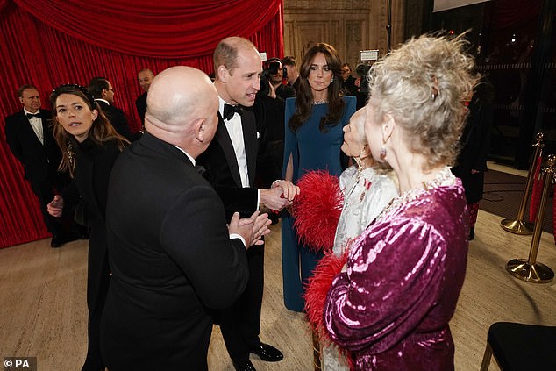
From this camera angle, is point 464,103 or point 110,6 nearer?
point 464,103

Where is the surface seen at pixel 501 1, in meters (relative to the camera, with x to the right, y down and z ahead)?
(4.40, -3.63, 6.75)

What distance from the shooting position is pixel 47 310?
10.6ft

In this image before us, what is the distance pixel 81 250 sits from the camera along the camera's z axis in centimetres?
441

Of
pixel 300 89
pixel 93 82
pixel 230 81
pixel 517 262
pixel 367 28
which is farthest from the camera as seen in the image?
pixel 367 28

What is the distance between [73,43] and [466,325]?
17.9 ft

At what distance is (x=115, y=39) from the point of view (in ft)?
15.5

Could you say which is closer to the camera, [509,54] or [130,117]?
[130,117]

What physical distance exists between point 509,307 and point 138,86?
5204mm

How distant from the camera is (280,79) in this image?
507 cm

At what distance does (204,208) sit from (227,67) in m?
1.25

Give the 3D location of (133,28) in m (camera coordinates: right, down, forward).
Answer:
(-2.03, -2.21, 4.82)

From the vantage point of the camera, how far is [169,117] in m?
1.18

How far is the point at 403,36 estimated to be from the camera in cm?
856

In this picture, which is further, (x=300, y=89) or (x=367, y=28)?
(x=367, y=28)

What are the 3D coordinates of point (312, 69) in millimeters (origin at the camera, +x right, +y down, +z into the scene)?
(267, -892, 2641)

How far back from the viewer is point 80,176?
2.02 m

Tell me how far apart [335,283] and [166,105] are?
83 cm

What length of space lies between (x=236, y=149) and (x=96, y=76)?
359cm

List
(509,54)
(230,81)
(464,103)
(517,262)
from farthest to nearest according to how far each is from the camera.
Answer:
(509,54), (517,262), (230,81), (464,103)

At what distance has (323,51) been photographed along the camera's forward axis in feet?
8.56

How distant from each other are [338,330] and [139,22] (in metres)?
5.18

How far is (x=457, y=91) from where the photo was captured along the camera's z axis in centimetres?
94
